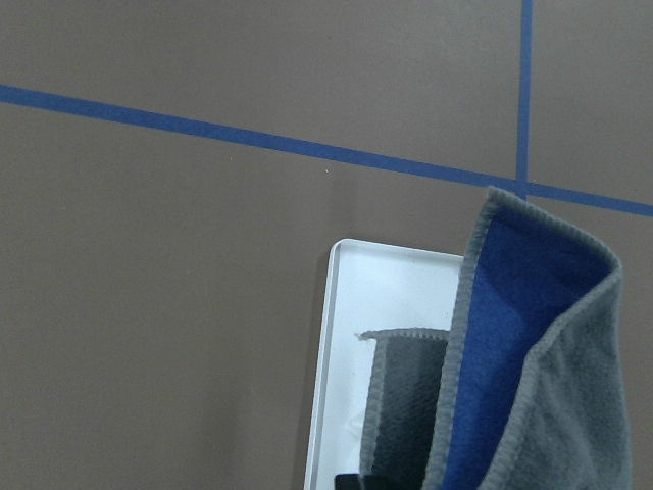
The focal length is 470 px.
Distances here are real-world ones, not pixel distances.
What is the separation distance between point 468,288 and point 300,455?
19.4 cm

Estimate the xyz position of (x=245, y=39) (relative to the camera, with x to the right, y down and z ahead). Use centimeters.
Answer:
(-5.4, -13.9, 31.6)

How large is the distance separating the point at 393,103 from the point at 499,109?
0.091m

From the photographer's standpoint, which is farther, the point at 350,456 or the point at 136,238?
the point at 350,456

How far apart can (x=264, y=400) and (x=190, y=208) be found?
0.129 metres

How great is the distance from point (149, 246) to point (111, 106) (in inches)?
3.47

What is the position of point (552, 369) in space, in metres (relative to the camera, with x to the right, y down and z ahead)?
(0.078, 0.042, 0.163)

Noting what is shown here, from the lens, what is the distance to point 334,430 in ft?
1.008

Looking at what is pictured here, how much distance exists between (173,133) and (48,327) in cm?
13.5

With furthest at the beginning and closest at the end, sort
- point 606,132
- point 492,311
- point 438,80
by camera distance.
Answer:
point 606,132
point 438,80
point 492,311

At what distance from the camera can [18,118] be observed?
0.894ft

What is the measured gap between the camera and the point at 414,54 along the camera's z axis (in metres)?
0.353

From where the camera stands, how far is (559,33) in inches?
15.62

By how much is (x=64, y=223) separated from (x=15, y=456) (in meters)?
0.131

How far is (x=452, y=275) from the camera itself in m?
0.343

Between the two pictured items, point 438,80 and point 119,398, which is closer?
point 119,398

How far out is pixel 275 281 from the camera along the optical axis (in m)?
0.308

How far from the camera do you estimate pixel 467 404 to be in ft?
0.496

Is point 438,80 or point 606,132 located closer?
point 438,80

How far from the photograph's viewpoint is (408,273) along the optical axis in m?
0.333

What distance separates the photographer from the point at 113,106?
0.946ft

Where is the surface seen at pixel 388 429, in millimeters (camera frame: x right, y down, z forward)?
(21, 63, 164)

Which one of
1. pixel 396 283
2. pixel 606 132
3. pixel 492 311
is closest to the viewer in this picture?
pixel 492 311
